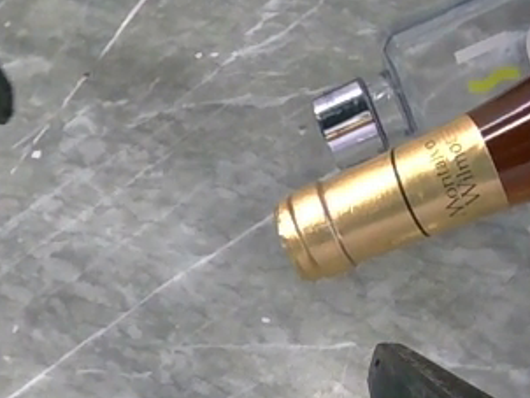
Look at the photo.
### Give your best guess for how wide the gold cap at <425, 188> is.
2.6 centimetres

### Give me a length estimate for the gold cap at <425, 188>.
6.1 centimetres

